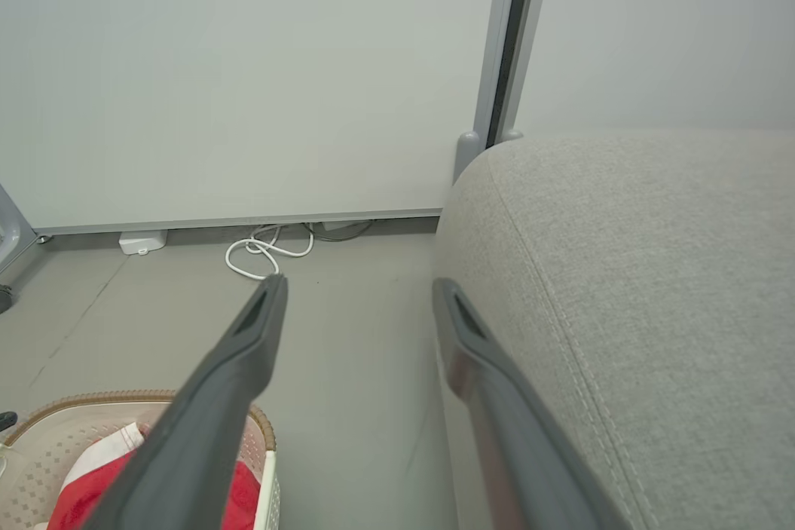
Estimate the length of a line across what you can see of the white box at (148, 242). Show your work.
Physical size: about 9.7 cm
Opposite edges: (119, 244), (165, 241)
Apparent size = sqrt((165 - 119)^2 + (244 - 241)^2) = 46 px
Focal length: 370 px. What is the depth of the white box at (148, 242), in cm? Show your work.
Distance from the camera = focal length * physical size / apparent size = 370 * 9.7 / 46 = 78.0 cm
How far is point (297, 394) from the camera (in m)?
0.557
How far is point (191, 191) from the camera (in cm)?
73.7
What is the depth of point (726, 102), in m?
0.619
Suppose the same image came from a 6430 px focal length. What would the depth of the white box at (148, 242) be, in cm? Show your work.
Distance from the camera = focal length * physical size / apparent size = 6430 * 9.7 / 46 = 1355.9 cm
